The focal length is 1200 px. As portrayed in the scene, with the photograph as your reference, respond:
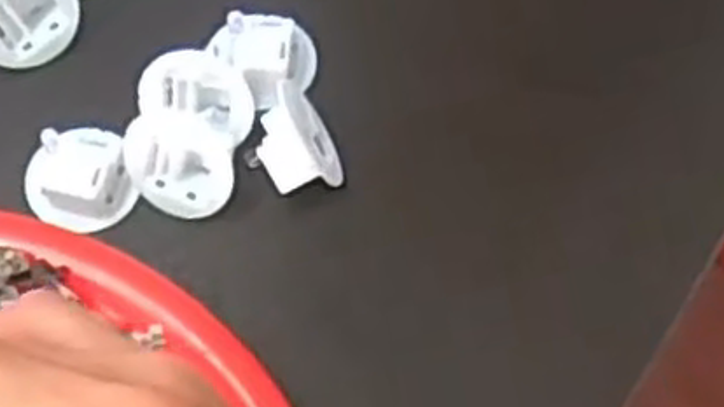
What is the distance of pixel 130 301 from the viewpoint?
0.309 meters

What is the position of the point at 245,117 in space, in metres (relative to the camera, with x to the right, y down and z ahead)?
(-0.033, -0.025, 0.344)

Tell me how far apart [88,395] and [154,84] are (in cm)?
16.4

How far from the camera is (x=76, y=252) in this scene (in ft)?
1.023

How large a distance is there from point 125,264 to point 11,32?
9.4 cm

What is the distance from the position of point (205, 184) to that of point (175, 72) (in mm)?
33

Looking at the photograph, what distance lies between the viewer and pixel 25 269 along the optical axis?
311 mm

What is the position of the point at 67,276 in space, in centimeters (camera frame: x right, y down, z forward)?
(-7.7, 1.9, 31.0)

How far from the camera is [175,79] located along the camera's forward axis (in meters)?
0.341

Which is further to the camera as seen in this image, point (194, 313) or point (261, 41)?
point (261, 41)

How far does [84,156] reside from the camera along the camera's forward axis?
34.0 centimetres

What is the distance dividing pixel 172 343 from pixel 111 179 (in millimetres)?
61

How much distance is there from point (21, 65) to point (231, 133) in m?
0.072

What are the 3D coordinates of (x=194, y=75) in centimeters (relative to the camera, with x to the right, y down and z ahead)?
(-4.8, -3.6, 34.1)

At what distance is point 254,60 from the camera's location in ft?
1.153

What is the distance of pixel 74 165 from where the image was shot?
1.112 ft

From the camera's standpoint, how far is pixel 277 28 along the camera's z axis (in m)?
0.361

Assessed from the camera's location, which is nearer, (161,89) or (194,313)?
(194,313)

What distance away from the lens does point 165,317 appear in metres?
0.306
